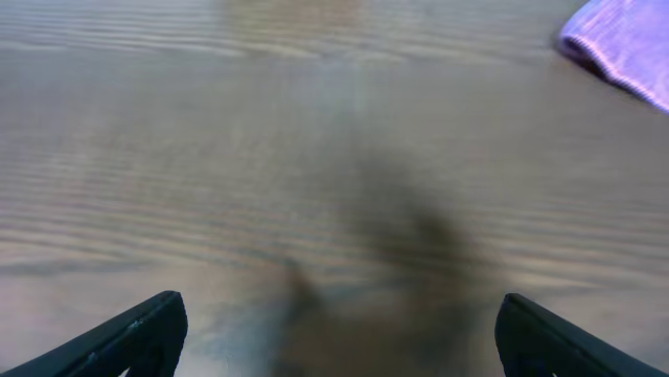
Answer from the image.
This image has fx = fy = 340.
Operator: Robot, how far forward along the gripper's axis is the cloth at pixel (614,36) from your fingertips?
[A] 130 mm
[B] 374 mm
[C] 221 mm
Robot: C
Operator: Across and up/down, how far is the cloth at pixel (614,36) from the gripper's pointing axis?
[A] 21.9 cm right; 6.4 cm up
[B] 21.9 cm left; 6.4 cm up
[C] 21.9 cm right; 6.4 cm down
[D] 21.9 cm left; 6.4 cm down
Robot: A
